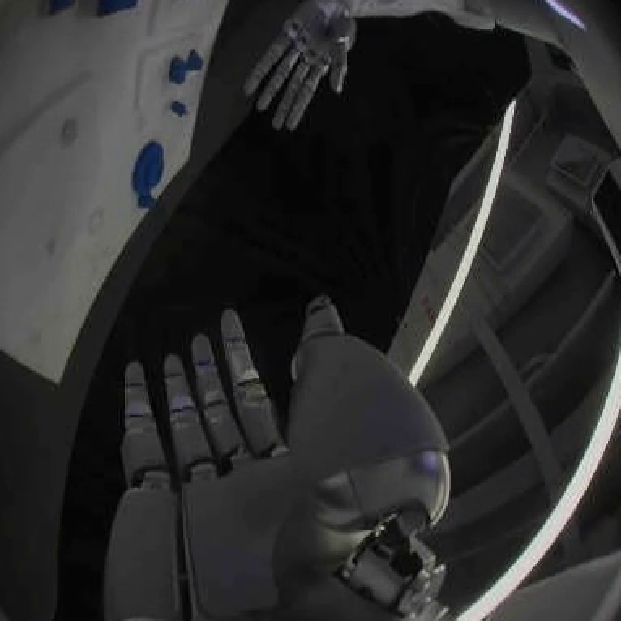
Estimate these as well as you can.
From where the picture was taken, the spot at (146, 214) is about 0.32 metres away.
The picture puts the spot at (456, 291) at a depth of 1.55 metres.
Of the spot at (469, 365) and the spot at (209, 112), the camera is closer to the spot at (209, 112).
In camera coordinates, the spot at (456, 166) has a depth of 1.00 metres.
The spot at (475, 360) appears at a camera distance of 2.15 metres.
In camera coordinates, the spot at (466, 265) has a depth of 1.48 metres.
